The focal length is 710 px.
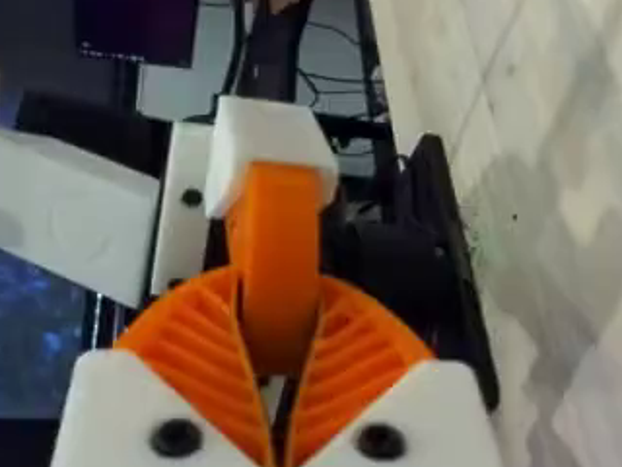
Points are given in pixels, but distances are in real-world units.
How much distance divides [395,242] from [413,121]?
15.8 cm

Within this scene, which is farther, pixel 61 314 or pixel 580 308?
pixel 61 314

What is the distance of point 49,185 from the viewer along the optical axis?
0.985 ft

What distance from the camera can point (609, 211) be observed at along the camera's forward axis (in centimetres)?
32.1

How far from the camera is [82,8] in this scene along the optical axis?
1.832 m

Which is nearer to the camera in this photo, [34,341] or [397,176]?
[397,176]

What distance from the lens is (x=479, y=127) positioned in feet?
1.472

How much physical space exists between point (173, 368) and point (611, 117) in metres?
0.247

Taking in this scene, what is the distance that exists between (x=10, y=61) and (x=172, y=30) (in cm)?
131.7

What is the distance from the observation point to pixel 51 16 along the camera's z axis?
3.078 metres

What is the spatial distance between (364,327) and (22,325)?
2482 millimetres

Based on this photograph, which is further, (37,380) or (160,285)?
(37,380)

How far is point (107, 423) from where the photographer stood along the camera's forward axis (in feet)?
0.431

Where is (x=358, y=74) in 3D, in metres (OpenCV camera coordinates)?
(0.191, -0.652, 2.957)

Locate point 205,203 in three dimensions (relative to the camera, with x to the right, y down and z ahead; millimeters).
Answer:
(-39, -11, 259)

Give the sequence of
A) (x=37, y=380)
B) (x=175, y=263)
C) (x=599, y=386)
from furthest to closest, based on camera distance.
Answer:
(x=37, y=380)
(x=599, y=386)
(x=175, y=263)

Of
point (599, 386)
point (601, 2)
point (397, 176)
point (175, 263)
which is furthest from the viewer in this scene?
point (397, 176)

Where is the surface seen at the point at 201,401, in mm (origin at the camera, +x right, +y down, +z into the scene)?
(-24, 37, 155)

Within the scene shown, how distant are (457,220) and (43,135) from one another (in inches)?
10.06

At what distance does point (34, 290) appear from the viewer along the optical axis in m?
2.487

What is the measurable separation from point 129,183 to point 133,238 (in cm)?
2.3

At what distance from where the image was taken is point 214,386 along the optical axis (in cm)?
16.0

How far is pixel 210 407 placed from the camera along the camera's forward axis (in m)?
0.154
